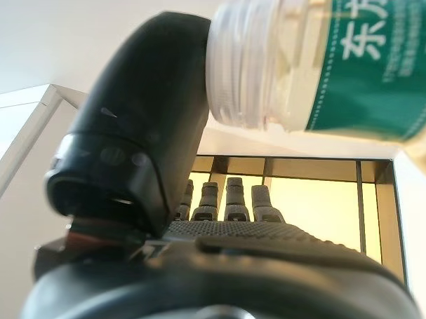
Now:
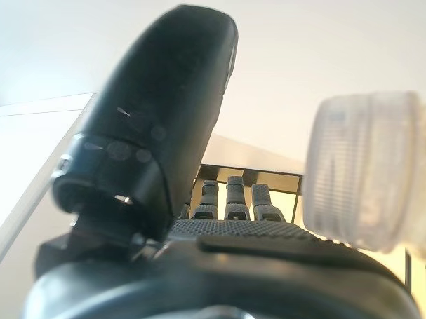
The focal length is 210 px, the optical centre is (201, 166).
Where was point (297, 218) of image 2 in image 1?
hidden
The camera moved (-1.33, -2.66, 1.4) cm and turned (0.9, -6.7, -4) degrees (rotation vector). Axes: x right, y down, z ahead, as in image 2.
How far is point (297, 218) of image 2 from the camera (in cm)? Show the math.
Same point in image 1: hidden, so can't triangulate
Estimated depth ≈ 57.9 cm
